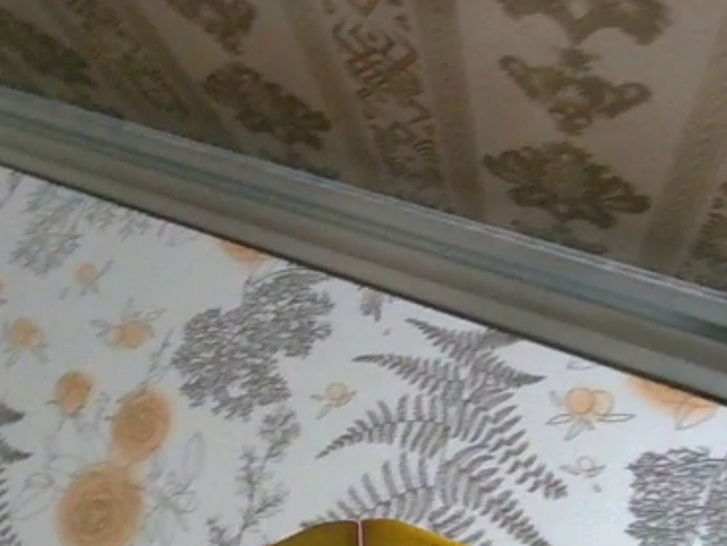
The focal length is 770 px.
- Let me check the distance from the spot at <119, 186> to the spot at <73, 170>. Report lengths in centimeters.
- 3.4 centimeters
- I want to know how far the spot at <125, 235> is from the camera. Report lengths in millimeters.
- 374 millimeters
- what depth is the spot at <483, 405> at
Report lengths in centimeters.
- 31.2 centimeters
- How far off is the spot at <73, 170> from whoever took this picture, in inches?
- 15.9 inches
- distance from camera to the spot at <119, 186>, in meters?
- 0.388 meters
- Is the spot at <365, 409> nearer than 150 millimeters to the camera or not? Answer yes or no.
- no
